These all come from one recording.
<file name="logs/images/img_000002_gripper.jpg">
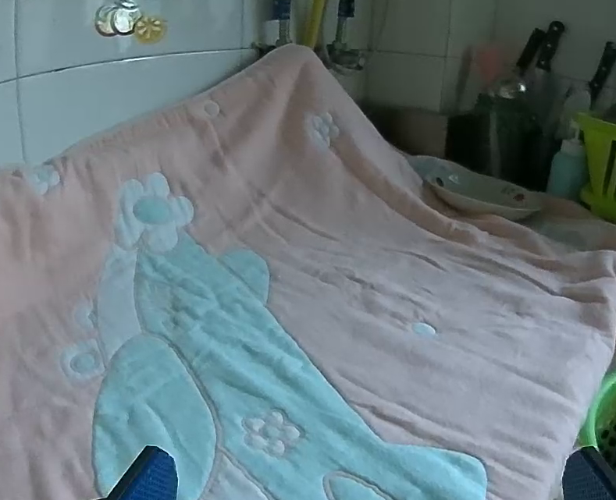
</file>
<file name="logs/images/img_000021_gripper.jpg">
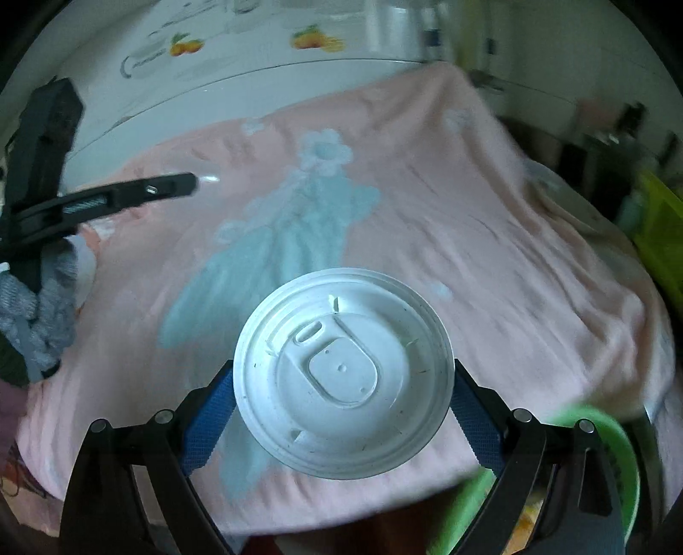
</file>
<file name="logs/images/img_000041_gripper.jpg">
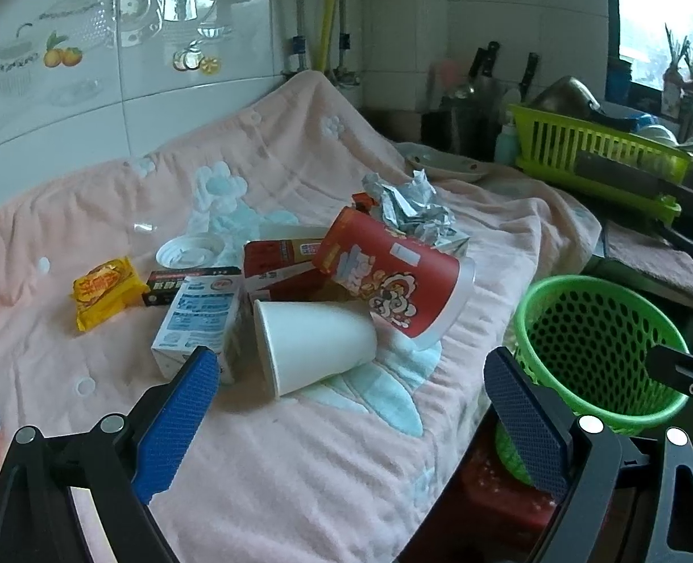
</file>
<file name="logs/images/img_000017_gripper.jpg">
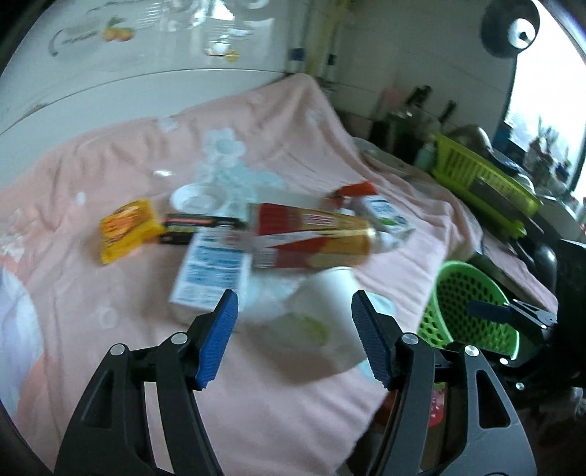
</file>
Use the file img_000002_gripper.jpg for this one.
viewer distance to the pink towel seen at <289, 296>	448 mm
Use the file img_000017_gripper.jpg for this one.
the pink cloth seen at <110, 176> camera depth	289 mm
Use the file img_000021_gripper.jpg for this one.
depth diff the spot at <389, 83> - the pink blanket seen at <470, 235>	76 mm
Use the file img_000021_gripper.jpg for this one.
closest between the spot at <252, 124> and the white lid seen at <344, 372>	The white lid seen at <344, 372>
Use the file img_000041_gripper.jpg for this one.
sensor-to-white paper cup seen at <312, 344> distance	245 mm
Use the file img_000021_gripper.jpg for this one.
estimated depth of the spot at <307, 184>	426 mm
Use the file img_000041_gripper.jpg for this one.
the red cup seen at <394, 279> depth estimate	258 mm
